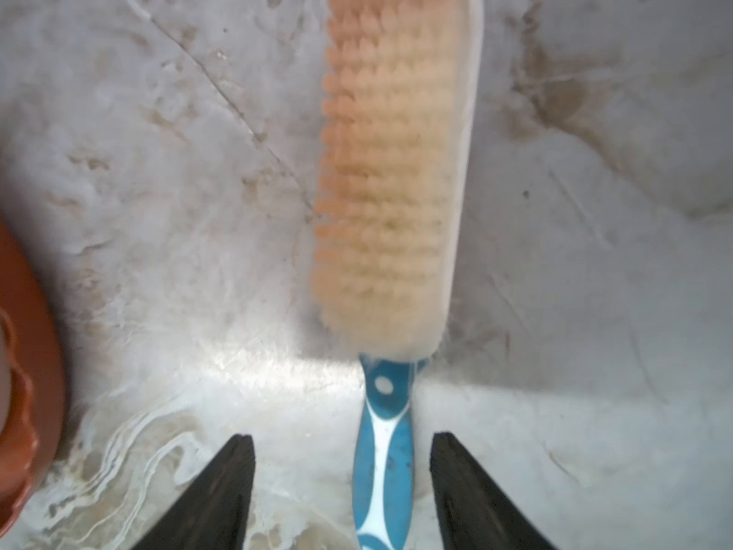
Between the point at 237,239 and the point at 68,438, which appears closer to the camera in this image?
the point at 237,239

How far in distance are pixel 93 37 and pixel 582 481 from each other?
0.228 metres

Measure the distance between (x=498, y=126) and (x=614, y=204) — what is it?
1.64 inches

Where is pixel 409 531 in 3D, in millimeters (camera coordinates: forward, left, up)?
(135, -18, -103)

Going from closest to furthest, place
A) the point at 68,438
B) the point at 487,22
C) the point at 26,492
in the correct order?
the point at 487,22 → the point at 26,492 → the point at 68,438

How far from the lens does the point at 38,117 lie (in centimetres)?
10.3

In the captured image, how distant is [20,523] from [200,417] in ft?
0.456

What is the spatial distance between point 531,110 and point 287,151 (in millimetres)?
75

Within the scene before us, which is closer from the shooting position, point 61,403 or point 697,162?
point 697,162

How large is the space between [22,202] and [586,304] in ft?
0.692

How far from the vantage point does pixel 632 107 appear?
0.305 ft

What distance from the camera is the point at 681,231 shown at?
0.328ft

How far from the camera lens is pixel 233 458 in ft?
0.259

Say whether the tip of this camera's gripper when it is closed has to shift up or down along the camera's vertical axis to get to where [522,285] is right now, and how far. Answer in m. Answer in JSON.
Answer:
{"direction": "up", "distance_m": 0.047}

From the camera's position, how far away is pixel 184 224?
0.109 m

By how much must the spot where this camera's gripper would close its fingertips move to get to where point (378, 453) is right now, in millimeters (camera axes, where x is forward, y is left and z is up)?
(18, -11, -10)

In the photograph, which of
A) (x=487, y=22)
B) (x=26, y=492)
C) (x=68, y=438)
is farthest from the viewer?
(x=68, y=438)

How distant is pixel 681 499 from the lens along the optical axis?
12.2cm

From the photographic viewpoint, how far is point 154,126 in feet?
0.333

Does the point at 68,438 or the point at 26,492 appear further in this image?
the point at 68,438

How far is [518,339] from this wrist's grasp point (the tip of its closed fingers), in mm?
68

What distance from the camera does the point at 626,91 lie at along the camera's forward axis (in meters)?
0.092

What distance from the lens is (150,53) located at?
96 millimetres

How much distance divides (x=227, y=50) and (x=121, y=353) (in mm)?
119

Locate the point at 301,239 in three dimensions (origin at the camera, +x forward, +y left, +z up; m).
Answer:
(0.107, 0.024, 0.012)

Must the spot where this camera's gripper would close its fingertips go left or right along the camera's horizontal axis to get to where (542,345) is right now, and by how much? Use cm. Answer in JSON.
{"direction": "right", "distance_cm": 6.7}

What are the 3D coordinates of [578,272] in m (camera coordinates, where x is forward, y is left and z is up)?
(0.105, -0.067, 0.001)
